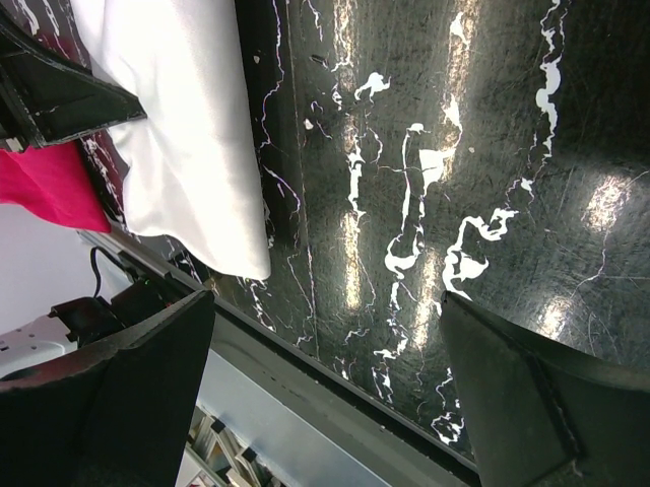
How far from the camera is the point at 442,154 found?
0.192 meters

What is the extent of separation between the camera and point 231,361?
59.7cm

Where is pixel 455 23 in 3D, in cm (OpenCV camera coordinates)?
(5.0, -8.9, 15.6)

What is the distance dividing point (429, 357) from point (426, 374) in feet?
0.076

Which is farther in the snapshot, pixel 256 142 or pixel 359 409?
pixel 359 409

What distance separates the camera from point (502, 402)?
0.096 m

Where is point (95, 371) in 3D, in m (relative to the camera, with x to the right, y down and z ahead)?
(-0.045, 0.024, 0.076)

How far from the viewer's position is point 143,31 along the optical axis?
22.2cm

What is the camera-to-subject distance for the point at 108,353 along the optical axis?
87 mm

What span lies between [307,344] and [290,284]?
0.083 metres

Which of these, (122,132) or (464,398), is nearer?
(464,398)

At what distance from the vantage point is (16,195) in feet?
1.969

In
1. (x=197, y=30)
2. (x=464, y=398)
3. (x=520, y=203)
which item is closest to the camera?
(x=464, y=398)

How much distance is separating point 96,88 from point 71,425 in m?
0.300

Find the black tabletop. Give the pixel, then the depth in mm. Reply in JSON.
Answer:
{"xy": [457, 152], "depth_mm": 186}

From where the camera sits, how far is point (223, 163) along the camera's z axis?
0.803ft

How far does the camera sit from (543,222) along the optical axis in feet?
0.584

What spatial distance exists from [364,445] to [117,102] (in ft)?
1.371
